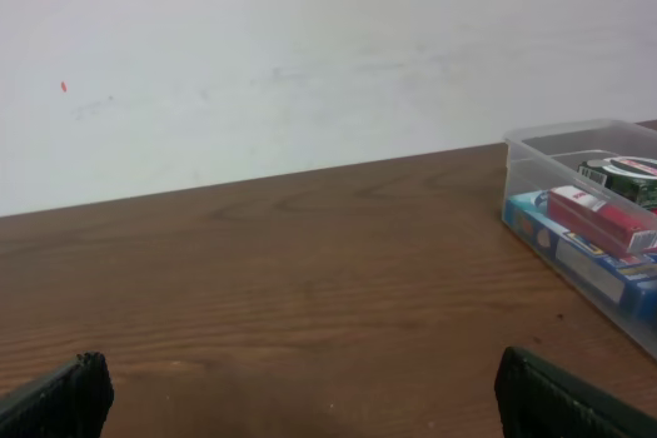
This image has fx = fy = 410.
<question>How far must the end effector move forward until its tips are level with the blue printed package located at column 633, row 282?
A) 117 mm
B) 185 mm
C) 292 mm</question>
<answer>B</answer>
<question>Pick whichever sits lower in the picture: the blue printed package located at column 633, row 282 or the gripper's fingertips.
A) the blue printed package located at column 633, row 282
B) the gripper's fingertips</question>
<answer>B</answer>
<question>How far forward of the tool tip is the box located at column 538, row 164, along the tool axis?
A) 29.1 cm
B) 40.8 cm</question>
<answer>A</answer>
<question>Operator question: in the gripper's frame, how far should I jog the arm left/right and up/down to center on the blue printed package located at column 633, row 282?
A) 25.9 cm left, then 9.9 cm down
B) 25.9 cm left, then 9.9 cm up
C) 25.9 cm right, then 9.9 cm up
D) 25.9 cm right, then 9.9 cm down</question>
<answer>D</answer>
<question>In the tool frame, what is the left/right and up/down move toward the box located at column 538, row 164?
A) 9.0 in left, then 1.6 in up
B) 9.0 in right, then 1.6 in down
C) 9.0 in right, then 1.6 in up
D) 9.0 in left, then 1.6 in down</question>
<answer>B</answer>
